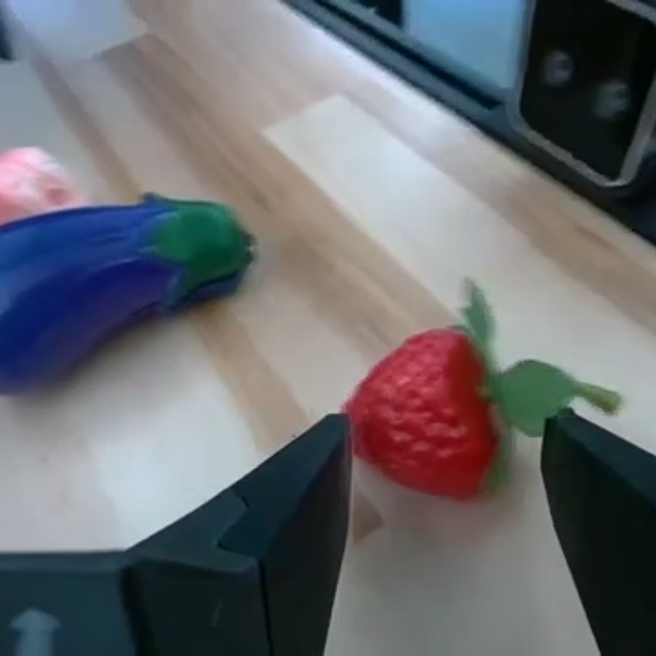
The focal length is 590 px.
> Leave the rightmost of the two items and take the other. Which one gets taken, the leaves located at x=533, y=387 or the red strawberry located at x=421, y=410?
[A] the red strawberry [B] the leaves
A
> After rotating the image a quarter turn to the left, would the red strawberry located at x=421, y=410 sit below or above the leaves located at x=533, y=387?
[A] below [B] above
A
